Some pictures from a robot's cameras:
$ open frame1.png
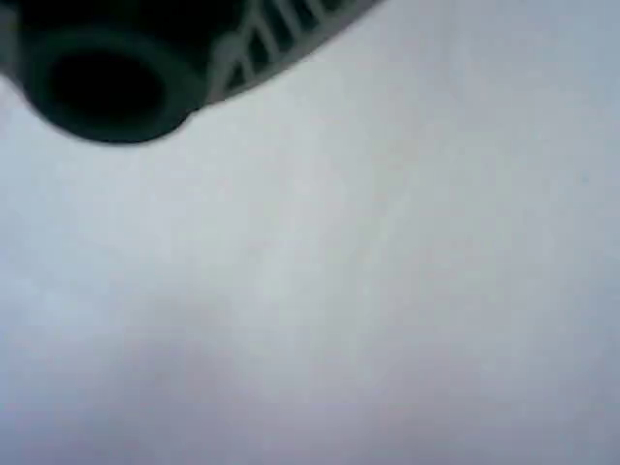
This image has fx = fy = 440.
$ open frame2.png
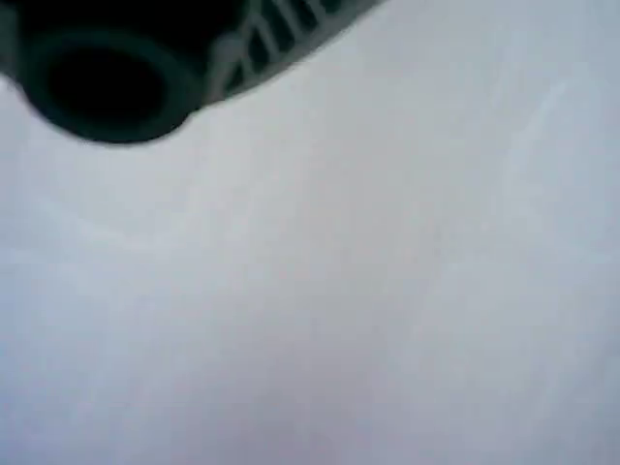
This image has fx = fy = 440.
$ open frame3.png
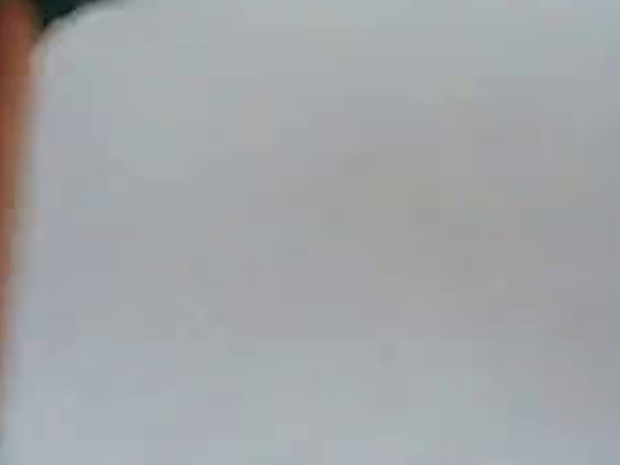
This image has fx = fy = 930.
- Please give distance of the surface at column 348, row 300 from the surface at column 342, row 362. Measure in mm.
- 18 millimeters.
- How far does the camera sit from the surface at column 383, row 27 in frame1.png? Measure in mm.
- 163 millimeters.
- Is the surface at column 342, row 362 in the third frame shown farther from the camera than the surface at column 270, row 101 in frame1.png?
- Yes.
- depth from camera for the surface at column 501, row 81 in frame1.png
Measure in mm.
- 167 millimeters.
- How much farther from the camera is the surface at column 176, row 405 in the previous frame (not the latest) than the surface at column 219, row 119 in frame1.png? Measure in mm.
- 111 millimeters.
